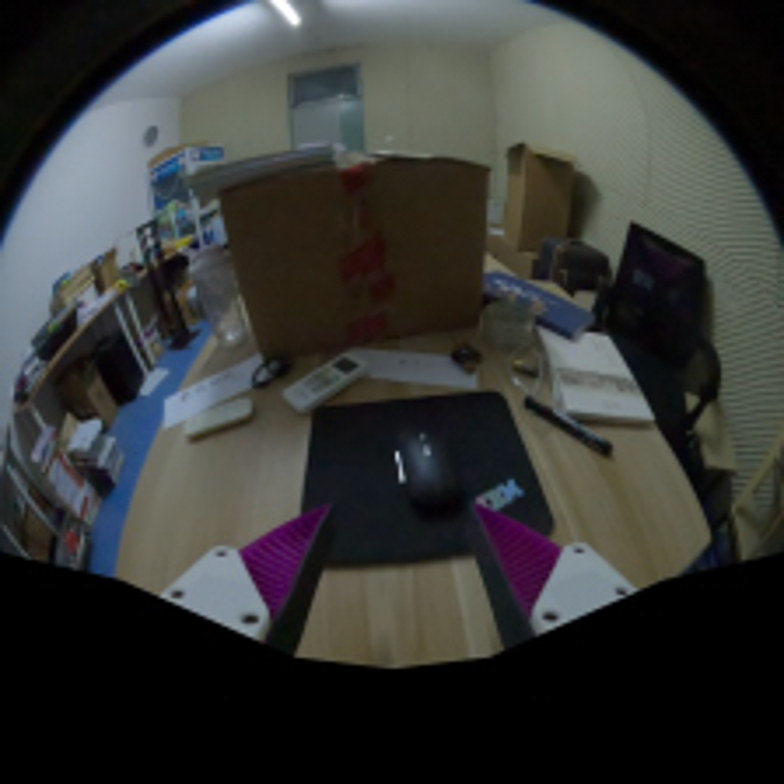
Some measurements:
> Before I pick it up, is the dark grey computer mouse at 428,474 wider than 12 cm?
Nope.
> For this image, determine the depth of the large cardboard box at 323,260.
41.6 cm.
